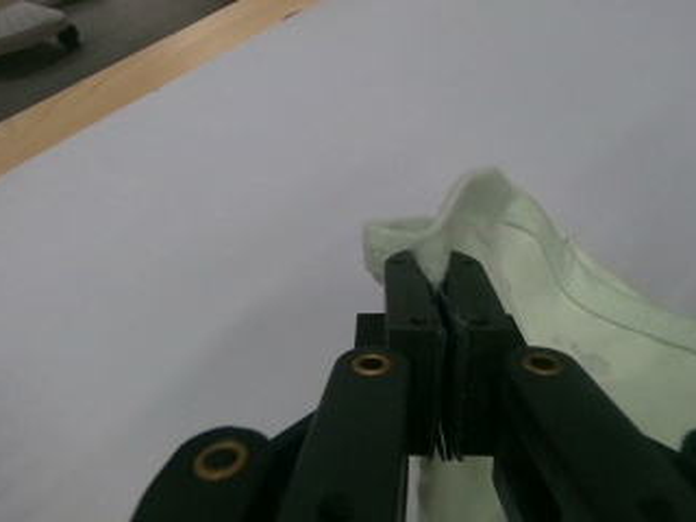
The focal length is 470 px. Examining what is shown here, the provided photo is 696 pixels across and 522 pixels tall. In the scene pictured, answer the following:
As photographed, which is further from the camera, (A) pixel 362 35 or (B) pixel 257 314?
(A) pixel 362 35

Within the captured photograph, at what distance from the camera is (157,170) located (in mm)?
300

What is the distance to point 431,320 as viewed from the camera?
0.08 metres

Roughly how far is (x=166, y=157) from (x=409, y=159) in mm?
153

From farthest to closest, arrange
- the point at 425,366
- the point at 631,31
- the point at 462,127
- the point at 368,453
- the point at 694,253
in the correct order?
the point at 631,31 → the point at 462,127 → the point at 694,253 → the point at 425,366 → the point at 368,453

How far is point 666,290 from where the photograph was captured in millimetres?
211

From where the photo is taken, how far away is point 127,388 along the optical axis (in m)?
0.22

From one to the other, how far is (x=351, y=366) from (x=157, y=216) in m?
0.24

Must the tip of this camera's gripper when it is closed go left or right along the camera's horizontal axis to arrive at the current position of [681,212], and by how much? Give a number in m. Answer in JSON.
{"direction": "right", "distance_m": 0.157}

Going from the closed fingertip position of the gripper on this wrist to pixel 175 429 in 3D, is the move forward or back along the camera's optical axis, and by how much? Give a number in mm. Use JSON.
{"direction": "forward", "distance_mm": 94}

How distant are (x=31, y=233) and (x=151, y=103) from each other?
0.12 metres

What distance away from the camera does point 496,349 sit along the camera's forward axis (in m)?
0.08

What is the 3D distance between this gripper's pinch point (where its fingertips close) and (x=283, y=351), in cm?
12.2

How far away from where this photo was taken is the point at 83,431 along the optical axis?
0.694 ft

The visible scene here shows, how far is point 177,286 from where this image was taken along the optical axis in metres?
0.25

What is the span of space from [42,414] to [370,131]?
226 mm

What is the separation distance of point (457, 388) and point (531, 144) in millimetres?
233

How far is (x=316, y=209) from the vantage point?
0.27m

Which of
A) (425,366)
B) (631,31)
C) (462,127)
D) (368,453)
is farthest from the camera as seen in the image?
(631,31)

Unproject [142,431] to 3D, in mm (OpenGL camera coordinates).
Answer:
(-88, -73, -208)

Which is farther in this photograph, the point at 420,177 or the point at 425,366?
the point at 420,177

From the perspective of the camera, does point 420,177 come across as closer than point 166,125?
Yes

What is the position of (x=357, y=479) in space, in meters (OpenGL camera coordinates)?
(0.001, -0.024, -0.051)

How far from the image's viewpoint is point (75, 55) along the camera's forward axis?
5.023 ft

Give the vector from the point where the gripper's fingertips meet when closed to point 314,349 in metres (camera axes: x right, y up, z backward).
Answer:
(-0.033, -0.033, -0.106)

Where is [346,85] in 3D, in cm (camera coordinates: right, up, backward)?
(0.0, 12.1, -32.5)

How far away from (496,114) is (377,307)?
15.5 cm
